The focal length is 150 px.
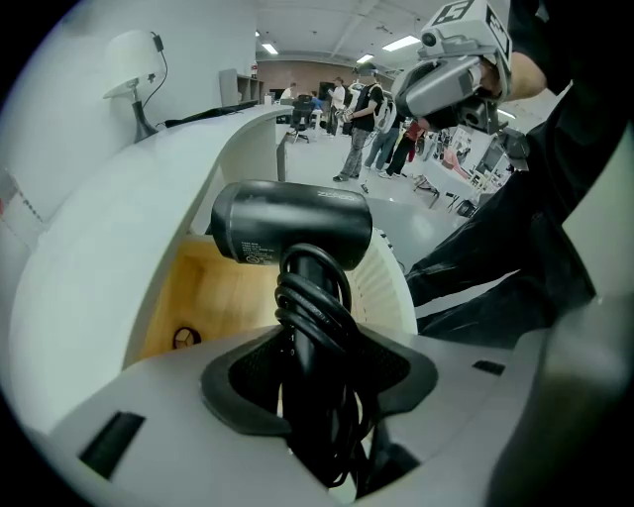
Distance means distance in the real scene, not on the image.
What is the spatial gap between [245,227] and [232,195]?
3.0 cm

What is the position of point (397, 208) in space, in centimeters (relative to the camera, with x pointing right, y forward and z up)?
(86.2, 145.2, 48.1)

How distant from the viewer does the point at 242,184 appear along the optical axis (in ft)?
0.373

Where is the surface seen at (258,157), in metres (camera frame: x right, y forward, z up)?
(-0.253, 0.557, 0.412)

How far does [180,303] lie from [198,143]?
0.910ft

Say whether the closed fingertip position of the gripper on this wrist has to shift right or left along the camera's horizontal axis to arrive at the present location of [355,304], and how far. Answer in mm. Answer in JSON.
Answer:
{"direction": "right", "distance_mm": 43}

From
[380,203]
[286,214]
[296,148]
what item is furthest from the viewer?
[296,148]

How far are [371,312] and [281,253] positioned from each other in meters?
0.126

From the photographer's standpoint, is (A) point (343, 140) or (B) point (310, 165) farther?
(A) point (343, 140)

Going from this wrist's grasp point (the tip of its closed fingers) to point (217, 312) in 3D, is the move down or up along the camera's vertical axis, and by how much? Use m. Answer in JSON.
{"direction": "down", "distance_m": 0.058}

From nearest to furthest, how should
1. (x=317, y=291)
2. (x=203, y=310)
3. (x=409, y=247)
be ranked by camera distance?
(x=317, y=291) < (x=203, y=310) < (x=409, y=247)

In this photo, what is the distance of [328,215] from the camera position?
0.378 ft

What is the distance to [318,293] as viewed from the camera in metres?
0.092

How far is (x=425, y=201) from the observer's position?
1807 millimetres

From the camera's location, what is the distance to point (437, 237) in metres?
1.316

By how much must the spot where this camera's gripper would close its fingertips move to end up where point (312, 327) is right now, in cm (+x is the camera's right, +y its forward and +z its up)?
(-1.1, -1.9, 0.6)

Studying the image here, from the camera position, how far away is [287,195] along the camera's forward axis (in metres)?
0.114

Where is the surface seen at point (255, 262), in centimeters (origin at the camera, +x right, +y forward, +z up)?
(-5.5, 12.7, -0.9)

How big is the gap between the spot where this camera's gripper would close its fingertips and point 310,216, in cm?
8.3

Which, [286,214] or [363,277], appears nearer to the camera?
[286,214]

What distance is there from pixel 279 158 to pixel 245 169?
1414 millimetres

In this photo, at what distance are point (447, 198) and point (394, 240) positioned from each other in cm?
173.8

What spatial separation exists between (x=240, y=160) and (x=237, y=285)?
21.09 inches

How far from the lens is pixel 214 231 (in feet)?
0.369

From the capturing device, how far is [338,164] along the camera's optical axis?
2.377 meters

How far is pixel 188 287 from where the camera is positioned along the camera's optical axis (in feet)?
0.786

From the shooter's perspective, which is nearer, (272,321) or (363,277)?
(363,277)
